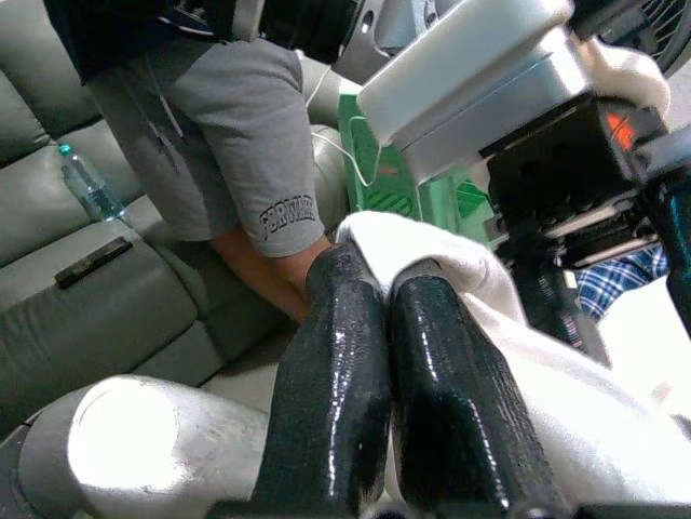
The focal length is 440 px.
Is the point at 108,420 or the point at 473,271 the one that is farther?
the point at 108,420

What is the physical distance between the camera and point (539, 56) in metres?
0.097

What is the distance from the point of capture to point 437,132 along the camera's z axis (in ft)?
0.374

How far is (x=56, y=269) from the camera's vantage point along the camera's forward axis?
100.3cm

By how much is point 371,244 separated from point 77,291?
1024 millimetres

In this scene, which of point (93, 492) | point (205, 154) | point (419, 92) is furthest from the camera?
point (205, 154)

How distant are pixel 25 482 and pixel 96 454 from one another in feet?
0.151

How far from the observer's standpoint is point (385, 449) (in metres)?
0.065

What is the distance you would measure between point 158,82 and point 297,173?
250mm

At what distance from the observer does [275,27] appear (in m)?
0.197

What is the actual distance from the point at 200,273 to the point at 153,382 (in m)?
0.784

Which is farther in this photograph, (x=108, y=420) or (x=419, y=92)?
(x=108, y=420)

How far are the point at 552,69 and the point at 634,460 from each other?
3.22 inches

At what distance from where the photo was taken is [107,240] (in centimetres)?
105.9

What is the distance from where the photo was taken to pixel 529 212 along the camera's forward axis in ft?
0.438

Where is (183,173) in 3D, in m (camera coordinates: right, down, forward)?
(-0.292, -0.133, 0.763)

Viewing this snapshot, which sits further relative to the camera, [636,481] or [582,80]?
[582,80]

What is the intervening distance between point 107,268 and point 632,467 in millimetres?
1049

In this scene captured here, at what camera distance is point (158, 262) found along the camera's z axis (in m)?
0.969

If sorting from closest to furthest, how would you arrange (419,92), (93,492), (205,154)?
(419,92) < (93,492) < (205,154)

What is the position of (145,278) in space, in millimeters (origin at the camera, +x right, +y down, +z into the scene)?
(-451, 67, 953)

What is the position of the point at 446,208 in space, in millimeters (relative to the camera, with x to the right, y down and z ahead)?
(189, -77, 820)

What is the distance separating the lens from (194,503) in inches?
9.44
